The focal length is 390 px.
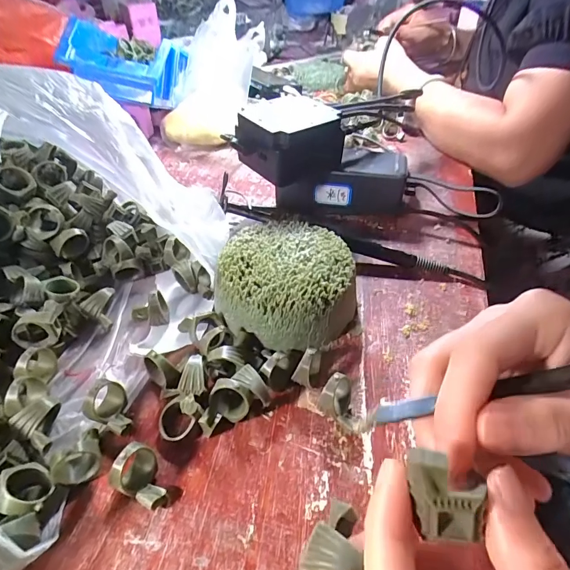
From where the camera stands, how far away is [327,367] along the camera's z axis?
27.3cm

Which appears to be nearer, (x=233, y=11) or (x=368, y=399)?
(x=368, y=399)

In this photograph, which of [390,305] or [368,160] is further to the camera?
[368,160]

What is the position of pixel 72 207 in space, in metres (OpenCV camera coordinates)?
(-0.177, -0.065, 0.326)

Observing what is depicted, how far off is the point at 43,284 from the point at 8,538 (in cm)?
17.1

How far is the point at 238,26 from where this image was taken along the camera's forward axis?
803mm

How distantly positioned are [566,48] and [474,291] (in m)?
0.288

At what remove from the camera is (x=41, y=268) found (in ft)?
1.000

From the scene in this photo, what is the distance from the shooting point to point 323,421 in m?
0.243

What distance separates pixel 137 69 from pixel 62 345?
0.347m

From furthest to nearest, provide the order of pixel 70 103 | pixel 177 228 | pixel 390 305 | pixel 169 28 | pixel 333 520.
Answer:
pixel 169 28 → pixel 390 305 → pixel 177 228 → pixel 70 103 → pixel 333 520

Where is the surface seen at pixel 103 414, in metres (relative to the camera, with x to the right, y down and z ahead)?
(-0.112, 0.080, 0.241)

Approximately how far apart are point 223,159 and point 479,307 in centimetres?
35.2

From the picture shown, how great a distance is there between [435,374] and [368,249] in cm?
20.6

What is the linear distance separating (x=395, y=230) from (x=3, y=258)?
343mm

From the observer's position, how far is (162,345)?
11.44 inches

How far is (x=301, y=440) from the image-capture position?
0.234 metres

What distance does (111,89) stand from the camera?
0.496 metres

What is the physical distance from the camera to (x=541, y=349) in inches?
5.71

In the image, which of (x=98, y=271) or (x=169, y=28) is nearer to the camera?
(x=98, y=271)

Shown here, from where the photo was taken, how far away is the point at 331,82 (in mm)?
693

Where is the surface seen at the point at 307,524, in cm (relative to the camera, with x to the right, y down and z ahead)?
(1.2, 12.4, 20.2)

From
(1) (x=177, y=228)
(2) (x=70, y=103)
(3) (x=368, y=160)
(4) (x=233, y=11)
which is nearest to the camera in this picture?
(2) (x=70, y=103)
